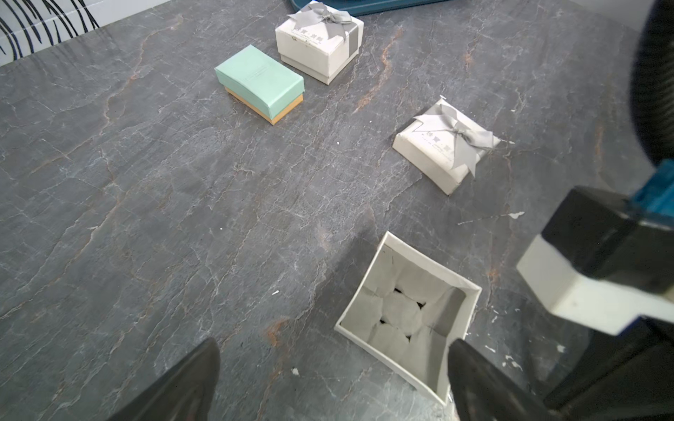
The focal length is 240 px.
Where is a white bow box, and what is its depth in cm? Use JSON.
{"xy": [318, 39], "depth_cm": 25.8}
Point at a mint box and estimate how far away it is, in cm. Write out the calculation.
Position in the image: (260, 81)
Opposite edges: (229, 58), (294, 106)
Span in pixels = √((294 − 229)² + (106 − 58)²) = 81 px
Real span ≈ 8.3 cm
Depth = focal length × real span ÷ span in pixels = 240 × 8.3 ÷ 81 = 24.6 cm
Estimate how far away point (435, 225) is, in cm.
21.5
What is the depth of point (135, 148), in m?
0.236
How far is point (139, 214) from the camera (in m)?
0.207
